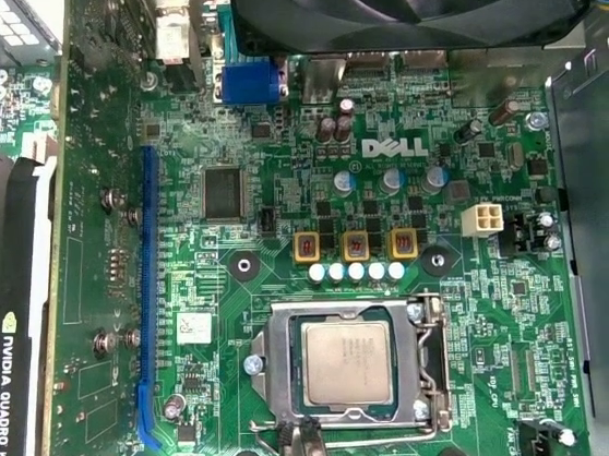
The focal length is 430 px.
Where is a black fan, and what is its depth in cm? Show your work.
Position in the image: (279, 18)
Edge pixels: (235, 19), (578, 19)
Size in the image = 578 - 235 = 343 px
Real size ≈ 9.1 cm
Depth = focal length · real size / size in the image = 430 · 9.1 / 343 = 11.4 cm
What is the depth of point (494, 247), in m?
0.167
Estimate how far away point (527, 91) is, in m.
0.176
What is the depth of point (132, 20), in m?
0.151
